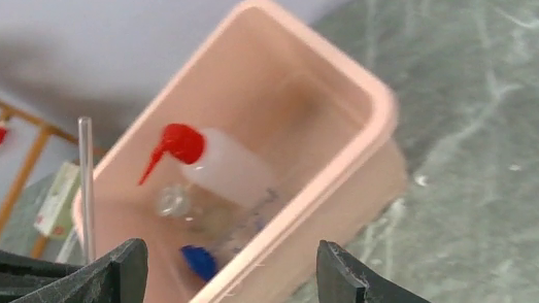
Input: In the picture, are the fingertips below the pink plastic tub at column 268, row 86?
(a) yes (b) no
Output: a
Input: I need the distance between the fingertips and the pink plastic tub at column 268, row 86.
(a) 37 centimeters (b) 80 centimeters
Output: a
